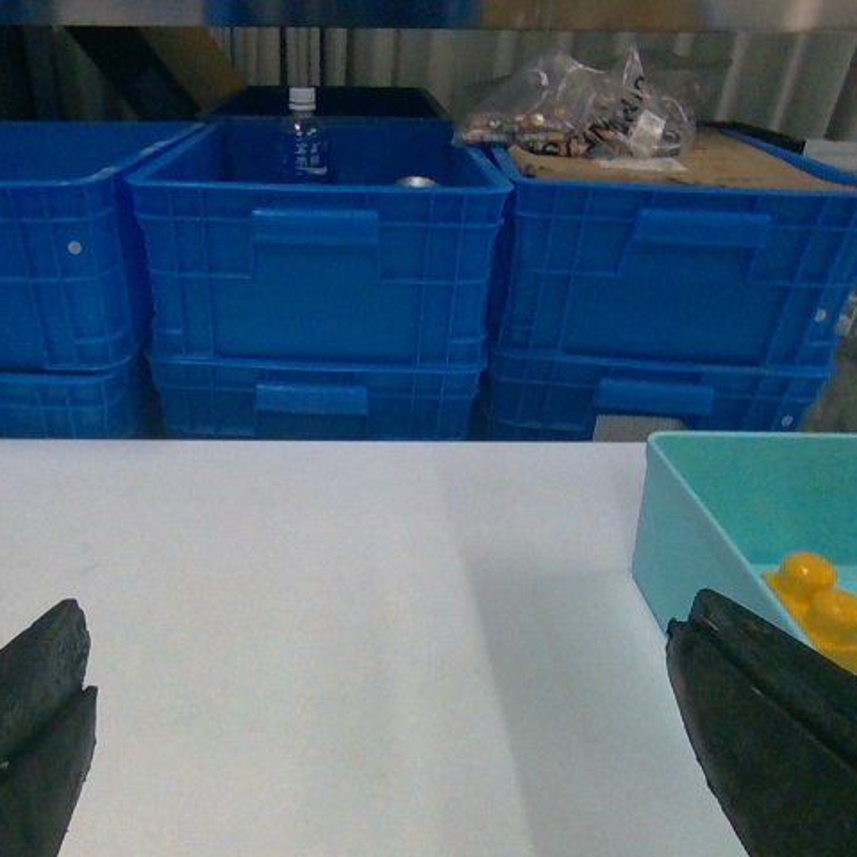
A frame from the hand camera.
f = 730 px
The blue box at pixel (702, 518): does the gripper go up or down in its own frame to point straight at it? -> Down
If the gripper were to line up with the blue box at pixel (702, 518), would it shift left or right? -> Right
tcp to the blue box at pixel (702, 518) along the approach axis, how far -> 225 mm
